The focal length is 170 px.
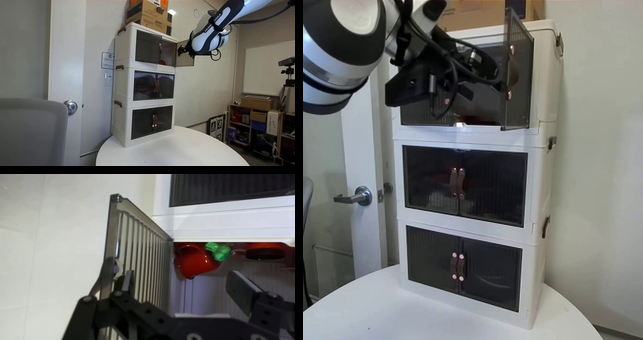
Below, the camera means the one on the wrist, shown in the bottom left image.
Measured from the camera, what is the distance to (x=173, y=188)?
337 mm

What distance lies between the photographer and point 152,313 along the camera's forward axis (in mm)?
90

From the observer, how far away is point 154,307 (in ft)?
0.30

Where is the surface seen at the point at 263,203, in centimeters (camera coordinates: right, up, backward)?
(18.1, 8.4, -26.5)

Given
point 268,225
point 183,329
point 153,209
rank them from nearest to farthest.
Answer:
point 183,329 < point 268,225 < point 153,209

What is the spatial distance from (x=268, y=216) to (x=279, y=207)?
0.02 meters

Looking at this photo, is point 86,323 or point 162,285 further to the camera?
point 162,285

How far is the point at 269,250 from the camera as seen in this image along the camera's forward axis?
0.36 meters

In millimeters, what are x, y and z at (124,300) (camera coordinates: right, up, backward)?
(-15, -27, -108)

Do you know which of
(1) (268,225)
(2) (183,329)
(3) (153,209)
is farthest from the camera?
(3) (153,209)

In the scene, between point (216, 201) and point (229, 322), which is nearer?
point (229, 322)

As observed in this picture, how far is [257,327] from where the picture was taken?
0.257 feet

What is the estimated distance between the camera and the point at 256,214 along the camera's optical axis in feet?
0.88

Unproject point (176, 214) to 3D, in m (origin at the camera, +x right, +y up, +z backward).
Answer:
(0.055, 0.084, -0.328)

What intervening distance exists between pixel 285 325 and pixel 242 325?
53 mm

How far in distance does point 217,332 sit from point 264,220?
0.814ft

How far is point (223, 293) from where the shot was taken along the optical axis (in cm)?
52.7

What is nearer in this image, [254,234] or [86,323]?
[86,323]

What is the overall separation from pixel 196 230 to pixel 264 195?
0.379ft

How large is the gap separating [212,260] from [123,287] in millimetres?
350

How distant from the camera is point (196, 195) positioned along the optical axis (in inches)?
12.43

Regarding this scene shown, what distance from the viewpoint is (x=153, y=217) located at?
347 millimetres

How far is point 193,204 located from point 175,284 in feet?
0.83
